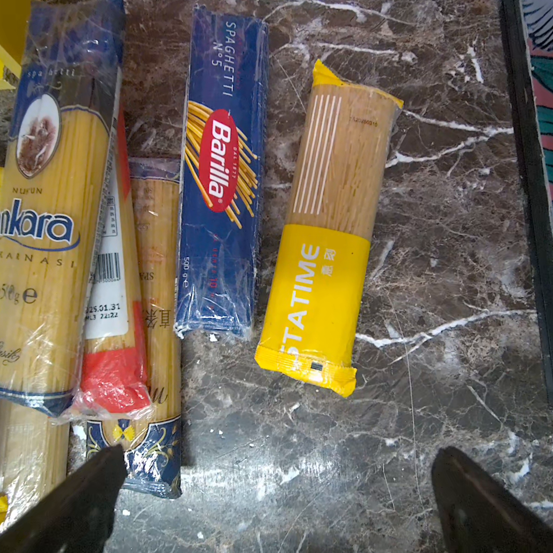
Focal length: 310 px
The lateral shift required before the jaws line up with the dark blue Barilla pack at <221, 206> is 1.7 in left.
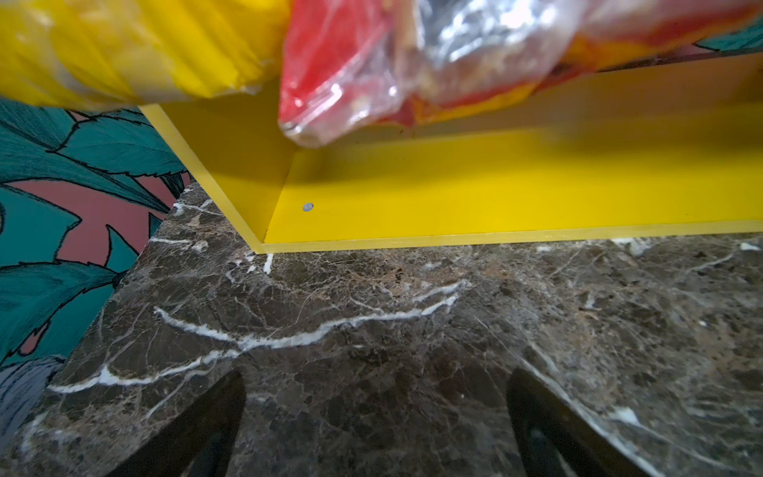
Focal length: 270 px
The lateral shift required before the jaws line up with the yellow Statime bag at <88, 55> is 2.3 in left.
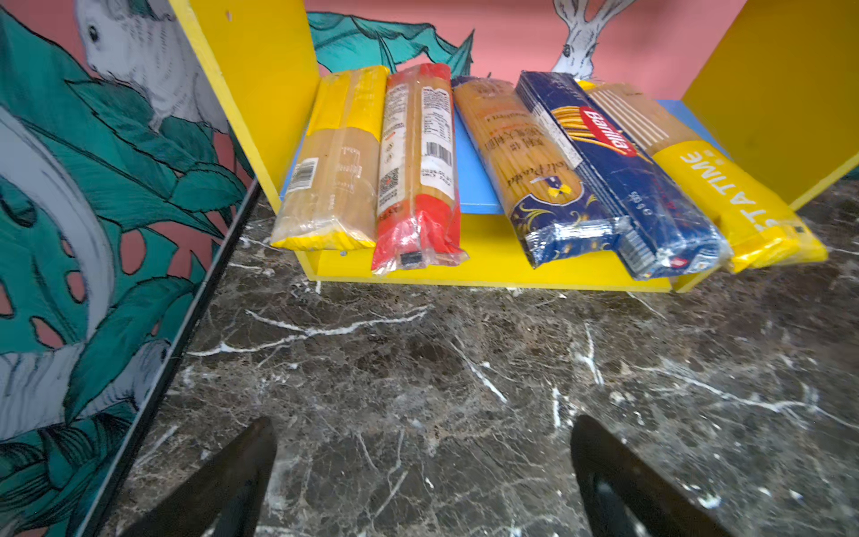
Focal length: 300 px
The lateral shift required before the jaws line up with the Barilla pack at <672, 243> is 7.5 in right.
